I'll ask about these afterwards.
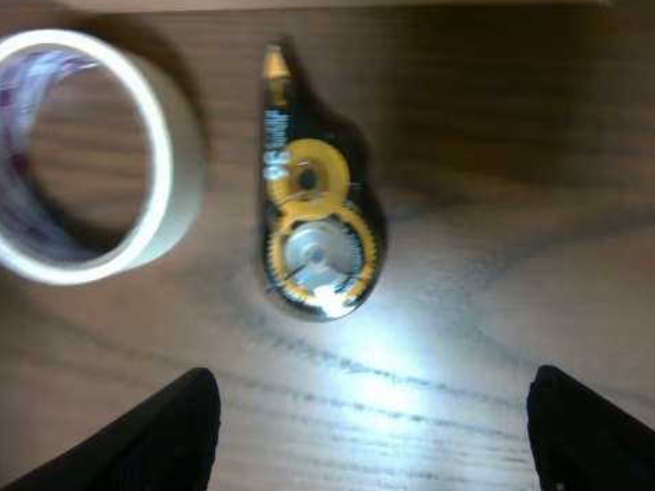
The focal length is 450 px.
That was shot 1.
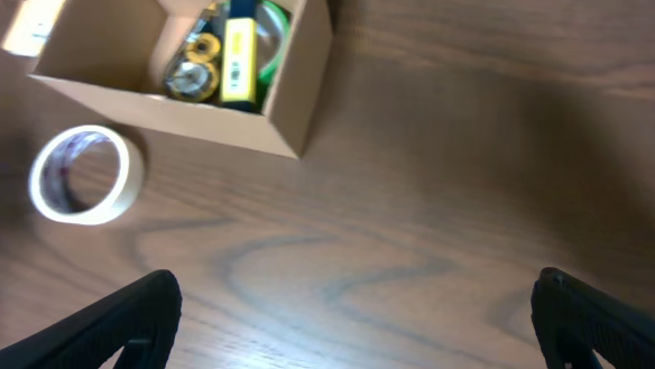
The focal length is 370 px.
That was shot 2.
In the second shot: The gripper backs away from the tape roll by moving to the right.
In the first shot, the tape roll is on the left.
